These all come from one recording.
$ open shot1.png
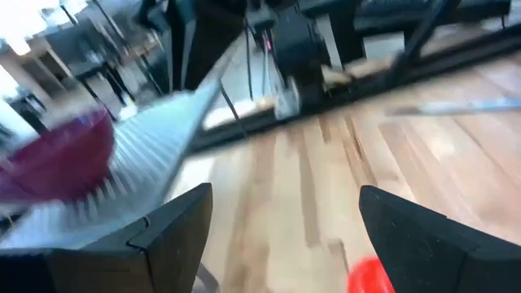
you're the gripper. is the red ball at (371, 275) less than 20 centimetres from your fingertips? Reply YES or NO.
YES
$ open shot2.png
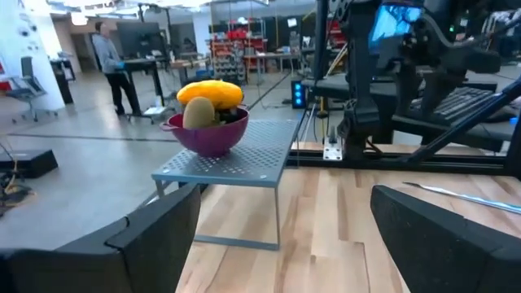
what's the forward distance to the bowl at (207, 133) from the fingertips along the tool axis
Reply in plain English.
To be level with the bowl at (207, 133), the gripper must still advance 30.7 centimetres.
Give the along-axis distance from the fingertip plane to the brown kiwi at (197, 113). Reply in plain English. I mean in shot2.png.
The along-axis distance from the fingertips to the brown kiwi at (197, 113) works out to 35.0 centimetres.
